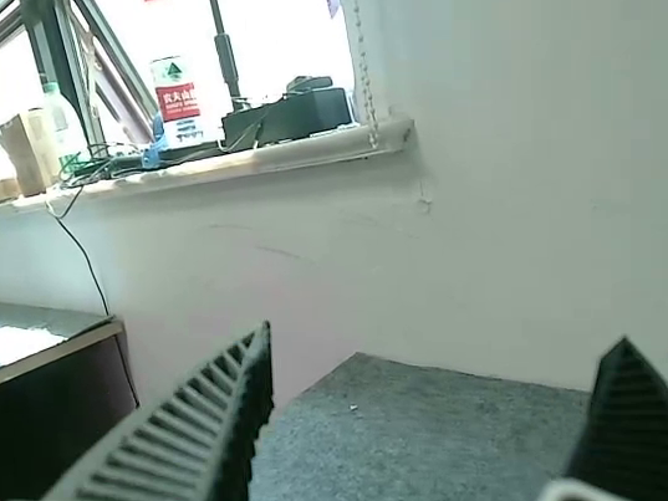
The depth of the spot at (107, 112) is 1.27 meters.
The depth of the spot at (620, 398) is 0.10 meters.
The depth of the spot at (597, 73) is 0.45 meters.
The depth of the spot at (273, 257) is 0.76 meters.
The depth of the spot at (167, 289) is 0.95 meters.
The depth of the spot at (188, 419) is 0.09 meters.
